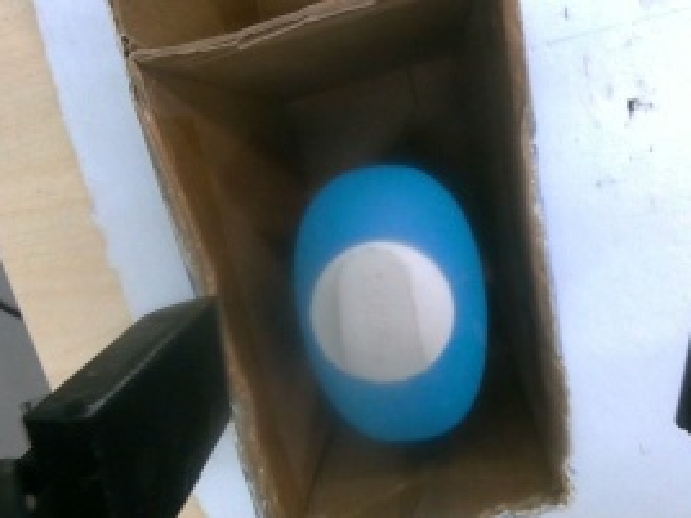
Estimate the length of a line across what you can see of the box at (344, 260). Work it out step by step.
Real size ≈ 9.5 cm
Edge pixels: (194, 279), (542, 236)
Apparent size = √((542 - 194)² + (279 - 236)²) = 351 px
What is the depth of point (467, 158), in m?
0.298
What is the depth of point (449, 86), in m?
0.290
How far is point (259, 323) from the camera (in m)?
0.188
